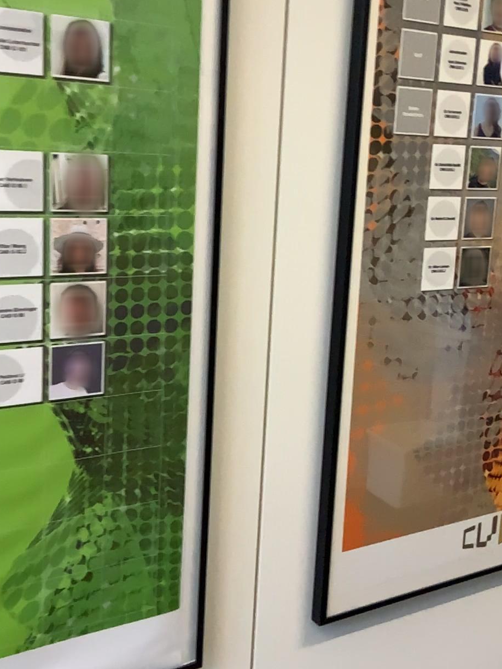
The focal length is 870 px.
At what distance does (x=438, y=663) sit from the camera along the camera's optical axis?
1753mm

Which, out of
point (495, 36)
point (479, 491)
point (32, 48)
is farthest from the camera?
point (479, 491)

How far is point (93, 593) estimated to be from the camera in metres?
1.29

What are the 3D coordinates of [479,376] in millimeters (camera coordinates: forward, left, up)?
(1613, -427, -79)

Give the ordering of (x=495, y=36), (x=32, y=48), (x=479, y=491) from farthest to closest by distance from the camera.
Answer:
(x=479, y=491)
(x=495, y=36)
(x=32, y=48)

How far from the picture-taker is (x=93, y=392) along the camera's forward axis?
48.1 inches

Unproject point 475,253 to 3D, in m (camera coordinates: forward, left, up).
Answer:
(1.53, -0.40, 0.14)

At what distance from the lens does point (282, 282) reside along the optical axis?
4.49 feet

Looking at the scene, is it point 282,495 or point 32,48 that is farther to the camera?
point 282,495

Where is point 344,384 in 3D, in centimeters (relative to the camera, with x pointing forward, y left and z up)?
(146, -16, -8)

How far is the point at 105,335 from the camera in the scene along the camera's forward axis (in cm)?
121

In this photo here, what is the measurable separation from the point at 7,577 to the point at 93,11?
758 millimetres

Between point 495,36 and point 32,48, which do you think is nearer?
point 32,48

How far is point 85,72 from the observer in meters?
1.11

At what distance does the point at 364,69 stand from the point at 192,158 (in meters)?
0.33

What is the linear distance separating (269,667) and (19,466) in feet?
2.04

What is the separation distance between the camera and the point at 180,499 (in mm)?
1329

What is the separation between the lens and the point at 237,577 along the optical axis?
1449 mm

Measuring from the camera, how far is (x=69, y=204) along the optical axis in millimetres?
1145

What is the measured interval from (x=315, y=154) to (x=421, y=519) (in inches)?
28.0

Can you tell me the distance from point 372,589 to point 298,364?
1.54 feet

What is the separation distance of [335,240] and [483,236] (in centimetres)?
32
